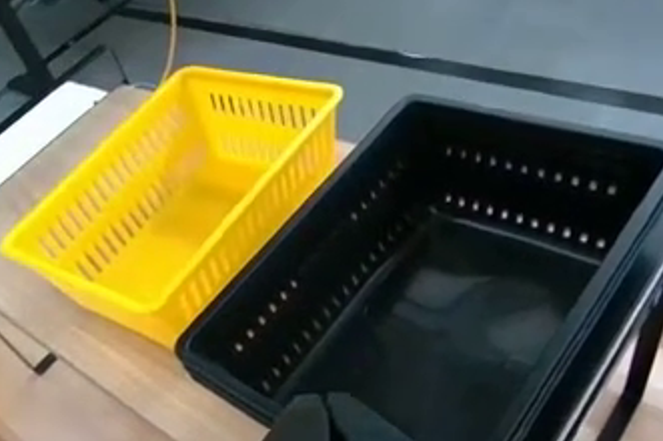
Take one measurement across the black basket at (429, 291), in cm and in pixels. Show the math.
Physical size ≈ 11.5 cm
Edge pixels: (325, 184), (588, 371)
Apparent size = sqrt((588 - 325)^2 + (371 - 184)^2) = 323 px
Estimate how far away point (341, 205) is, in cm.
25.7
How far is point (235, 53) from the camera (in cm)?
256.3
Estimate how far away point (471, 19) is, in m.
2.257
